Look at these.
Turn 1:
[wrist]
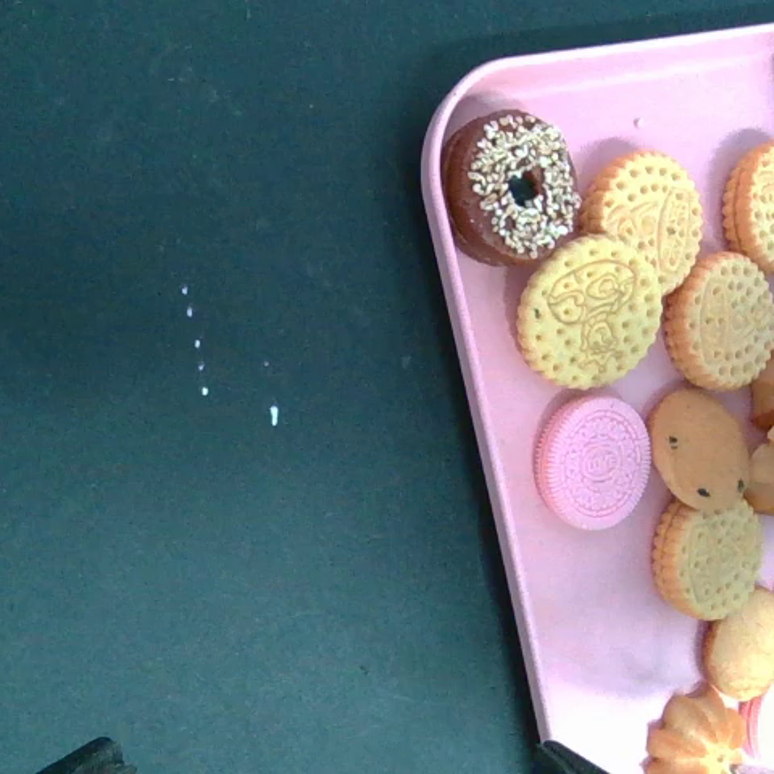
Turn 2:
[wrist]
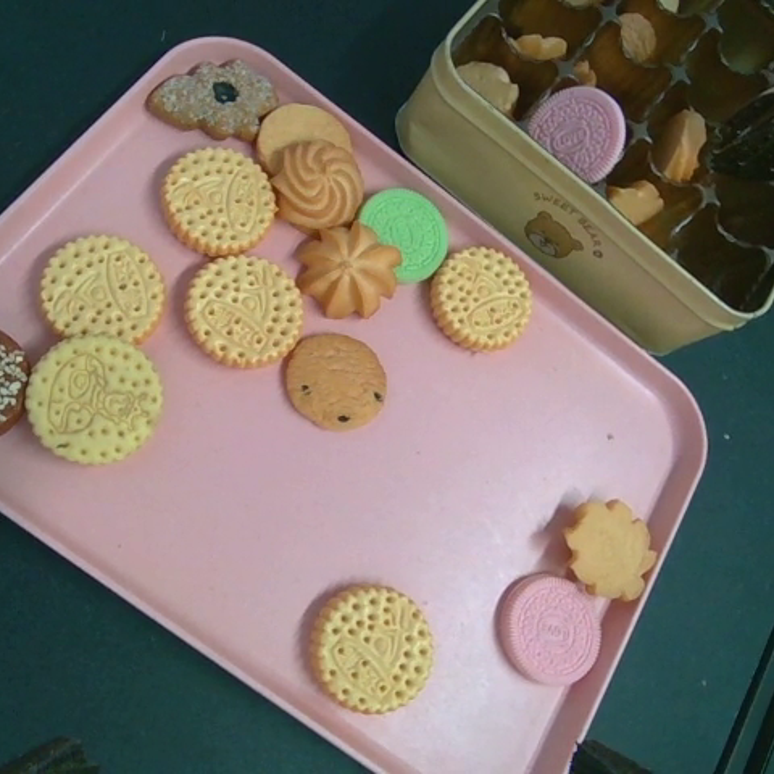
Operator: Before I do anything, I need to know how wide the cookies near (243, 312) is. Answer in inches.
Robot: 1.9
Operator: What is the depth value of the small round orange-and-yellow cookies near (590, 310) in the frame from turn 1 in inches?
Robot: 8.4
